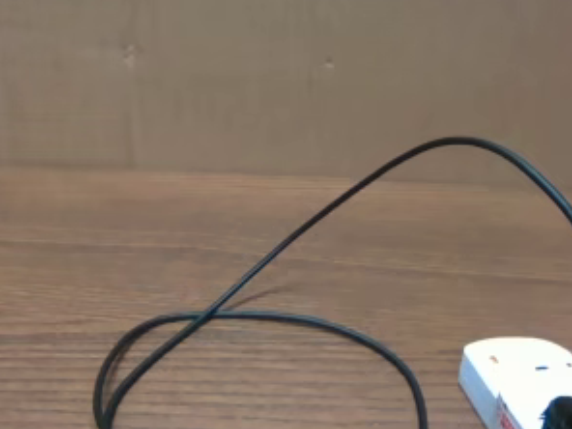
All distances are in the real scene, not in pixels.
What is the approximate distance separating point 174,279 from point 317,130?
9.20 inches

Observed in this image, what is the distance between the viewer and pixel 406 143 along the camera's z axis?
24.39 inches

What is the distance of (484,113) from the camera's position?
0.60 metres

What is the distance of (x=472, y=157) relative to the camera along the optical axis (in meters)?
0.62

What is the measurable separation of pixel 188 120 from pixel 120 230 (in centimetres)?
15.2

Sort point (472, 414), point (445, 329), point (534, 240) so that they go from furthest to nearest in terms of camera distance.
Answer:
point (534, 240), point (445, 329), point (472, 414)

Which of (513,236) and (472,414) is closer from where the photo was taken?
(472,414)

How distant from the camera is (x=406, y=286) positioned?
462mm

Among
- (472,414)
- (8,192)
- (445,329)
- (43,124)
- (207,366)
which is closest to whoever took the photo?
(472,414)

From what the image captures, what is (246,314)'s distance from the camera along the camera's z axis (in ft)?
1.39

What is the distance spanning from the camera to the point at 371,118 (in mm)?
610

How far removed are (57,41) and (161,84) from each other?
10.9 cm

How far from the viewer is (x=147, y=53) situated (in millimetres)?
591

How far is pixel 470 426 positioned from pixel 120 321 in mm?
222

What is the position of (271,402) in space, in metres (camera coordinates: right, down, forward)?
(-0.009, 0.105, 0.352)

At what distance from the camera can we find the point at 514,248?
0.52 metres

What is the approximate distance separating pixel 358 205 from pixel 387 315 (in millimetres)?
164

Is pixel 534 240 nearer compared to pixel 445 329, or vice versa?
pixel 445 329

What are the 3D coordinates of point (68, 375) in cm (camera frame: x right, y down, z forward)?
(-12.8, 9.5, 36.2)

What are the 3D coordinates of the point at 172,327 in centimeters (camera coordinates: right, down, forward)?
(-7.4, 7.4, 40.8)

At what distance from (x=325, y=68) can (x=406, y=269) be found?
21.5cm

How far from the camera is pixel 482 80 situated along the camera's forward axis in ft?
1.93

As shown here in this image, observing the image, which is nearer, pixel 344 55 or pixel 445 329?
pixel 445 329
